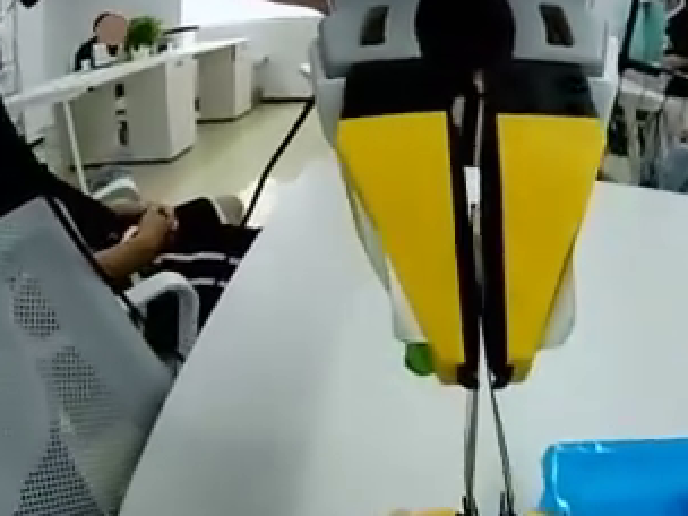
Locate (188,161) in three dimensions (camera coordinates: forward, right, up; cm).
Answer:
(314.0, -109.4, 65.2)

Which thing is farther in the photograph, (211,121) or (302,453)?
(211,121)

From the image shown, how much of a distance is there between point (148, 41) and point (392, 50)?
3869 mm

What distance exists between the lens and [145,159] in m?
3.289

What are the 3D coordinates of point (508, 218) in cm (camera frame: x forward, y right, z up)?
(8.9, 3.2, 0.8)

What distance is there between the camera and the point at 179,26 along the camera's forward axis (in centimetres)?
420.0

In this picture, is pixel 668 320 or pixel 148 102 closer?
pixel 668 320

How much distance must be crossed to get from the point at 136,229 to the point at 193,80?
2.916 m

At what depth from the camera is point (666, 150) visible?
1768mm

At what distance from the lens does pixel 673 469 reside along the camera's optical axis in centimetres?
19.7

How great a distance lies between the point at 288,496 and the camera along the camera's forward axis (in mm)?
248

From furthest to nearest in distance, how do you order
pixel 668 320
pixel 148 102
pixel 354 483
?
pixel 148 102 → pixel 668 320 → pixel 354 483

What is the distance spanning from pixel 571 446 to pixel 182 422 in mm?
244

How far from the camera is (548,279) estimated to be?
0.280 feet

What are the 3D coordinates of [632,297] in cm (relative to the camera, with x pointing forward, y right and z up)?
(39.7, 27.4, -3.6)

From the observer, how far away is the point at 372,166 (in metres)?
0.097

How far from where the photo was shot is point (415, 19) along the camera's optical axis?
11.3cm

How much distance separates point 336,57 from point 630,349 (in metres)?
0.344

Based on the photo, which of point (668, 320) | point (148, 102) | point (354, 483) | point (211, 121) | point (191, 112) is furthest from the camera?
point (211, 121)

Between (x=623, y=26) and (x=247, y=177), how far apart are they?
2.115 m

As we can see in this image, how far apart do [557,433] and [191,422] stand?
0.243 metres

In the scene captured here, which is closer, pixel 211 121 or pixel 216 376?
pixel 216 376

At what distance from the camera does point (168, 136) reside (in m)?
3.181
